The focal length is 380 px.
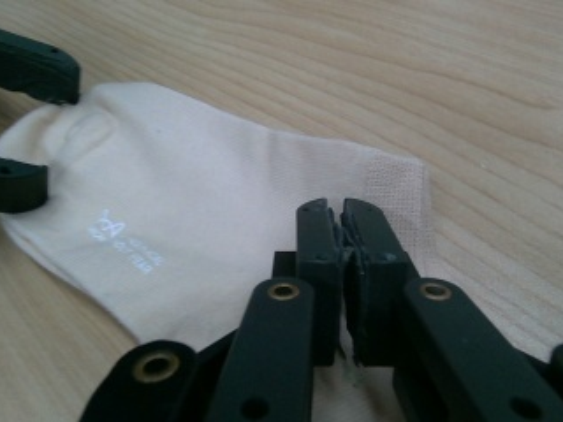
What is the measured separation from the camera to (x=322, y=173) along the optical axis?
11.2 centimetres

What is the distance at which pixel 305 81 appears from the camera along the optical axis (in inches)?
6.29

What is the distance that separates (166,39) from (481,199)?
16.7cm

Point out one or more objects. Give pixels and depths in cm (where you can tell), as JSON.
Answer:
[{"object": "sock", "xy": [199, 201], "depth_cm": 12.5}, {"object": "cuff band", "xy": [400, 187]}]

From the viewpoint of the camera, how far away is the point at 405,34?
0.16 meters

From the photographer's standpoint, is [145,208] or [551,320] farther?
[145,208]

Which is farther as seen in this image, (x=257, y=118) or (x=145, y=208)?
(x=257, y=118)

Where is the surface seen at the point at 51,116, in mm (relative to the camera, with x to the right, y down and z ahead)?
(-104, -43, 179)

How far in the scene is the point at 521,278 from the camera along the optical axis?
0.10m

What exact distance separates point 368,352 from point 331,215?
3.4cm

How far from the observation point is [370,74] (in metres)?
0.15

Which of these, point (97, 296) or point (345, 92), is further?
point (345, 92)

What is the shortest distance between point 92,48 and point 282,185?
6.14 inches

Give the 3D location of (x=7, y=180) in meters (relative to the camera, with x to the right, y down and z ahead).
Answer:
(-0.093, -0.011, 0.136)

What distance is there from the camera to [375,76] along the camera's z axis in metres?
0.15

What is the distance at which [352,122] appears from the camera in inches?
5.64

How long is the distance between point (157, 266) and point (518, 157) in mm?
118

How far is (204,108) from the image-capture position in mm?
160
